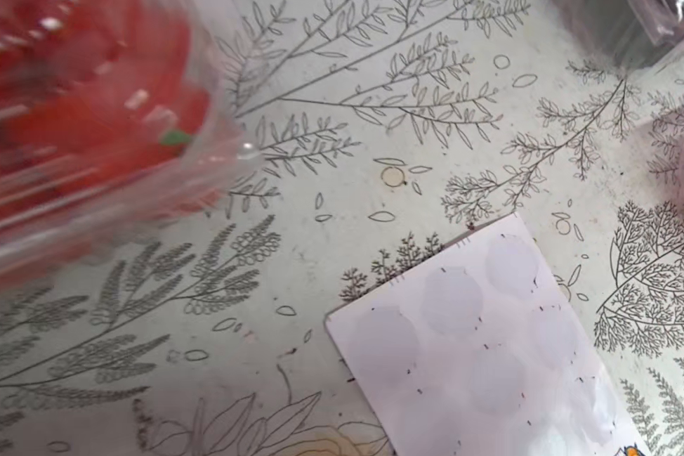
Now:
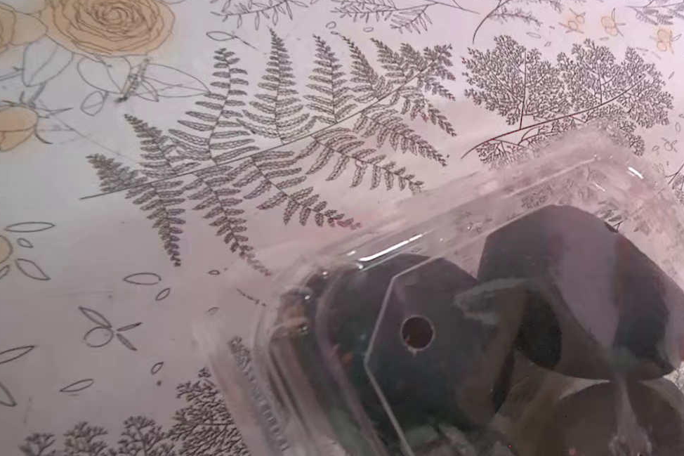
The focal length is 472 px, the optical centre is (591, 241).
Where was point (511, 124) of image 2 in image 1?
out of view
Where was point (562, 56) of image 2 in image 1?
out of view
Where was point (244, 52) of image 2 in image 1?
out of view
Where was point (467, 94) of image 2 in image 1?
out of view
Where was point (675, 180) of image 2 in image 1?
out of view
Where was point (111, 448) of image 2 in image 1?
out of view
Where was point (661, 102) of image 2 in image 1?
out of view
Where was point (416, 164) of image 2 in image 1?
out of view
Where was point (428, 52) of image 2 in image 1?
out of view
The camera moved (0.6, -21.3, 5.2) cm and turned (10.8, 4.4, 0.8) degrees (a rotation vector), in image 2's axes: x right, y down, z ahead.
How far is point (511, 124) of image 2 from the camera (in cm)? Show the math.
In image 1: out of view, so can't triangulate
Depth ≈ 25.3 cm
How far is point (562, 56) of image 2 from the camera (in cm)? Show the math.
In image 1: out of view, so can't triangulate
Depth ≈ 28.8 cm
